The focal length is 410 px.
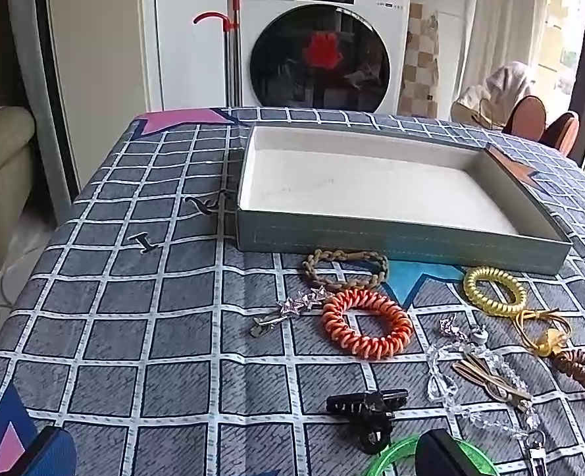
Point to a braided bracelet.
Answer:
(348, 266)

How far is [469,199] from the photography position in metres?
0.412

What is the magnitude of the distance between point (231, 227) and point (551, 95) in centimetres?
174.6

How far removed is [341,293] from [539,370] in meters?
0.143

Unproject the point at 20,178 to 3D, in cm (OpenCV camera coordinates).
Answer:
(-75.5, -20.3, 96.3)

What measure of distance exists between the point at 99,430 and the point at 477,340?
0.232m

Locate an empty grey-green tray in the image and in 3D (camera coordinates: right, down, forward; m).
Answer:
(404, 245), at (0.084, 0.003, 0.298)

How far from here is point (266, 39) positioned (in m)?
1.268

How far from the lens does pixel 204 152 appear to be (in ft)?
1.525

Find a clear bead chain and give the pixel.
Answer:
(480, 390)

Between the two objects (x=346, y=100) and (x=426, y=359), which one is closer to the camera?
(x=426, y=359)

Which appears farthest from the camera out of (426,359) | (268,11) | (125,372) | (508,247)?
(268,11)

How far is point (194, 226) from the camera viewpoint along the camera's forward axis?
0.326m

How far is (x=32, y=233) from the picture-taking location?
1.215 meters

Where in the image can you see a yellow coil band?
(496, 290)

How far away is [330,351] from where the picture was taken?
226 millimetres

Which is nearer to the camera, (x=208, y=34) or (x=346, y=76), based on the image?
(x=208, y=34)

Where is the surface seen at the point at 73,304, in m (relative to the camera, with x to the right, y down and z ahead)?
(-0.150, 0.042, 0.247)

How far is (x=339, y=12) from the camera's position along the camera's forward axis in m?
1.242

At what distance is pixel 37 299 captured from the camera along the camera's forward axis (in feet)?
0.803

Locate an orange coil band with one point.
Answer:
(368, 322)

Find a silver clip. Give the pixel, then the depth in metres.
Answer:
[289,311], 0.241 metres

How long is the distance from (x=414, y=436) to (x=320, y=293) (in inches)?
4.40
